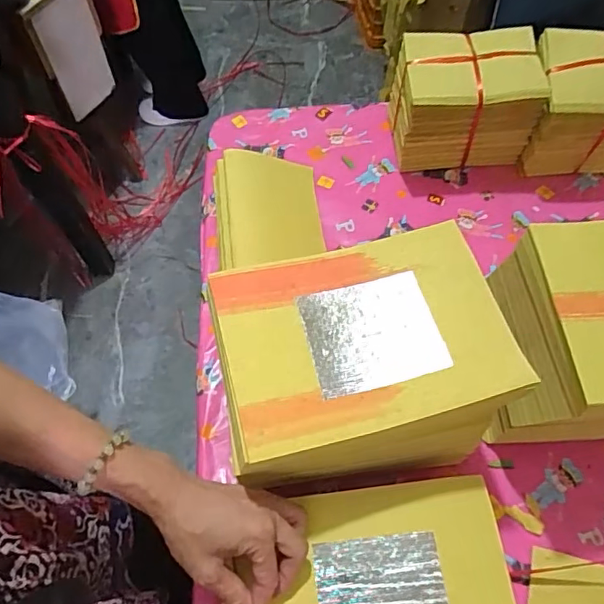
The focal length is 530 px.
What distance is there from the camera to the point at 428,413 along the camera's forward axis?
1.336 ft

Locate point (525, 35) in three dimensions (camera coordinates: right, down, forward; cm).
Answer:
(27.6, -32.9, 65.8)

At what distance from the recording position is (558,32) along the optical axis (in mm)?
631

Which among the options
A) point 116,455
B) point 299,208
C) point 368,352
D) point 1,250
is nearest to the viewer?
point 116,455

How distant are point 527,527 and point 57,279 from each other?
1388 mm

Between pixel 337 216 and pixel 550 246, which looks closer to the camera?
pixel 550 246

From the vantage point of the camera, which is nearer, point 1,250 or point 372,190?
point 372,190

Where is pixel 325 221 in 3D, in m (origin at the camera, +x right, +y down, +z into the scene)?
(0.031, -0.105, 0.695)

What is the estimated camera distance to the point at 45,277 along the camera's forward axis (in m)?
1.514

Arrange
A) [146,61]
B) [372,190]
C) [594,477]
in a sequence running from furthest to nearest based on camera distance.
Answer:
[146,61] → [372,190] → [594,477]

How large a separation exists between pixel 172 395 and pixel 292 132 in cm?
86.4

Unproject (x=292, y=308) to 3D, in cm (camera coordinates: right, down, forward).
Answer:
(-0.8, 0.5, 44.4)

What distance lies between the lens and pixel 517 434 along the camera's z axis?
55.5 centimetres

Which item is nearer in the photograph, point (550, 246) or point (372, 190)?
point (550, 246)

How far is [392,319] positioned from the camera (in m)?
0.448

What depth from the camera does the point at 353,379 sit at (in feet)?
1.389

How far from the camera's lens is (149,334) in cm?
146.4

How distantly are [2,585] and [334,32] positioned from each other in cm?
195.6

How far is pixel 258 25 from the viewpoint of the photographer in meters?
1.981

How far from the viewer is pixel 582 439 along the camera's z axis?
0.553 meters

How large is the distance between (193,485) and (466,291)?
0.272 metres

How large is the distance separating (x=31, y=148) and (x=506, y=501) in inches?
47.04

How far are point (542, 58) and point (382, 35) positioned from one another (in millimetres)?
1270
